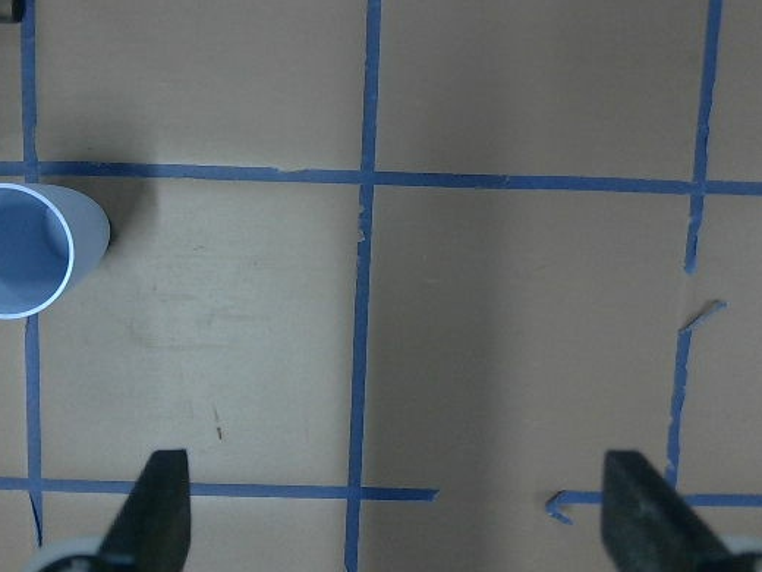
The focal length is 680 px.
[request] Measured only along the gripper's pointing direction, how far away from the fingertips is the cup at x=16, y=242?
[reply] Around 30.5 cm
[request] What's the horizontal offset of the cup at x=16, y=242 from the tool tip in this view?
[reply] Left: 23.4 cm
[request] How far up or down in the gripper frame must the TCP shift to be aligned with the cup at x=16, y=242?
[reply] Up: 0.9 cm
